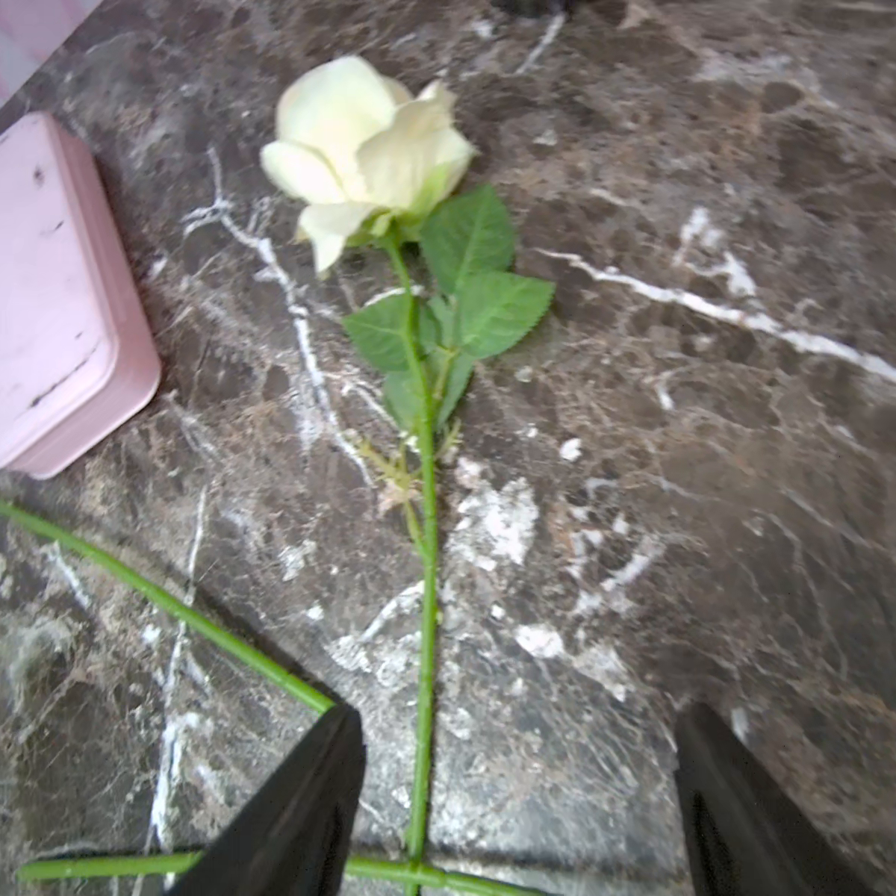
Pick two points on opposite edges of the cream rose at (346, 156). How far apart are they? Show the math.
Real span ~ 8.3 cm
Edges: (282, 189), (453, 103)
Apparent span = sqrt((453 - 282)**2 + (189 - 103)**2) = 191 px
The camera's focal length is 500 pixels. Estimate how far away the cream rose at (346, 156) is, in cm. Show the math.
Depth = focal length * real span / apparent span = 500 * 8.3 / 191 = 21.7 cm
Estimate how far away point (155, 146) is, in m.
0.31
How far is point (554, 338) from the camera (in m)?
0.22
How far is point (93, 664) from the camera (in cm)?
22.9
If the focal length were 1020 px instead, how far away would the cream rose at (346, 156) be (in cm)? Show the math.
Depth = focal length * real span / apparent span = 1020 * 8.3 / 191 = 44.3 cm
